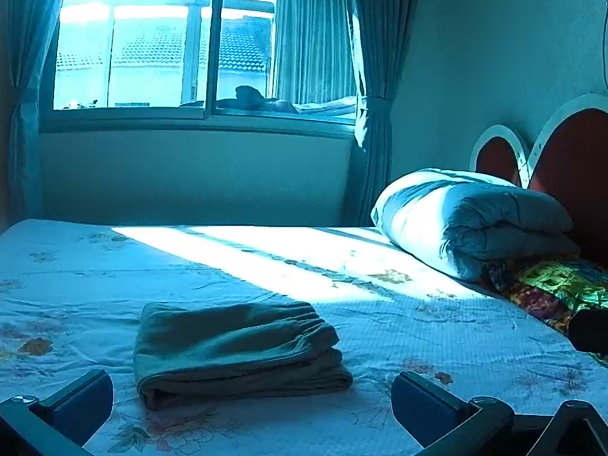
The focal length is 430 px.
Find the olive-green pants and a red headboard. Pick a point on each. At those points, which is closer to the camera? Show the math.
Olive-green pants: at (237, 354), depth: about 59.3 cm
Red headboard: at (607, 157), depth: about 95.6 cm
Compare the depths: 59.3 < 95.6
Closer: olive-green pants
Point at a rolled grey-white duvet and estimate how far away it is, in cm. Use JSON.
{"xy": [465, 220], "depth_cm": 104.8}
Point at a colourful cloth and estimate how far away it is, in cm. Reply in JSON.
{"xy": [584, 288], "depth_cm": 80.4}
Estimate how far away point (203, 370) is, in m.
0.52
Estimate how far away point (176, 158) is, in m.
1.93
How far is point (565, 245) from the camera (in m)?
1.10
